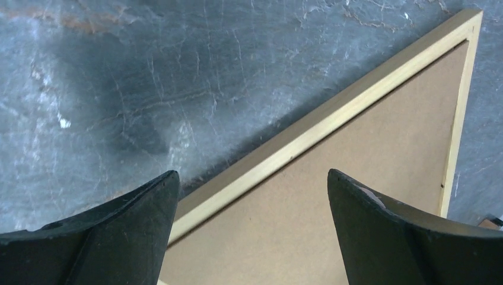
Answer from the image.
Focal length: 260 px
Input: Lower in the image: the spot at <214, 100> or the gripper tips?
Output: the gripper tips
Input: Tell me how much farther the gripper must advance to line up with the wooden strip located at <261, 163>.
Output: 0.023 m
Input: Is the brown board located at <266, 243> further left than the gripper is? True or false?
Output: false
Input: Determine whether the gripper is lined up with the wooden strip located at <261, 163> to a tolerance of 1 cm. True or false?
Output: false
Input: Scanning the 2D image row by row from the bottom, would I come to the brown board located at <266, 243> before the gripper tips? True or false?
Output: true
